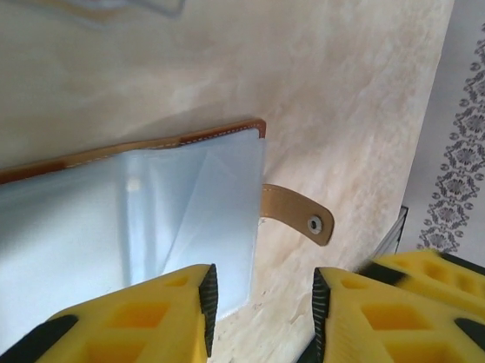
Q: If the picture stays fixed, which way must the frame move to put the holder at pixel (122, 216) in the centre, right or left?
1: left
2: right
A: 1
Q: Suppose another picture is butted against this photo's right edge. Is the holder at pixel (122, 216) nearer that shared border than the opposite edge?
1: no
2: yes
A: 1
